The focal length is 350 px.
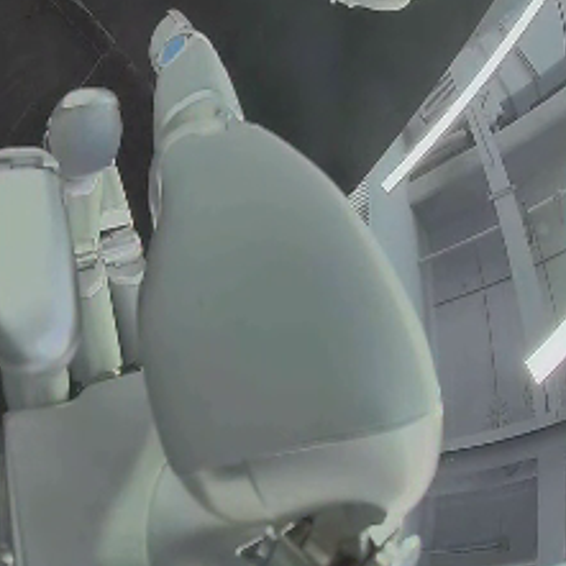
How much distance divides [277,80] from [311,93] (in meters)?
0.135

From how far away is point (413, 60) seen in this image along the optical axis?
1173 millimetres

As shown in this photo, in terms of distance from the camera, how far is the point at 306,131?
1241mm

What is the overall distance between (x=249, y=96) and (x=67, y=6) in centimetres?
63.7

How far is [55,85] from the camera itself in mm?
618

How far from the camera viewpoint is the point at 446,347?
2722mm

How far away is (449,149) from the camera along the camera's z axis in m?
3.177

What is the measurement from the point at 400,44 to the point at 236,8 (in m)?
0.623

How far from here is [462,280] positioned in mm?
2766

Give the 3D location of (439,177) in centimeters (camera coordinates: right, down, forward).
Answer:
(149.5, -69.7, 310.9)

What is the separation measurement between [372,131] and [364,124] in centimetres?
4.9

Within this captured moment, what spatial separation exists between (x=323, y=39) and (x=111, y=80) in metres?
0.715

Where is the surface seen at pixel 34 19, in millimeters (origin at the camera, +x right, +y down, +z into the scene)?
(-567, -476, 546)

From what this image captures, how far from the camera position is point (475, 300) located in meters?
2.682

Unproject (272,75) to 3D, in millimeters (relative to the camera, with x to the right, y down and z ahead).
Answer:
(-16, -552, 1076)

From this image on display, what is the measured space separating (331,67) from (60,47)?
890mm

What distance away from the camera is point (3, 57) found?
1.640ft

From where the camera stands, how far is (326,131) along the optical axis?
1.265 m
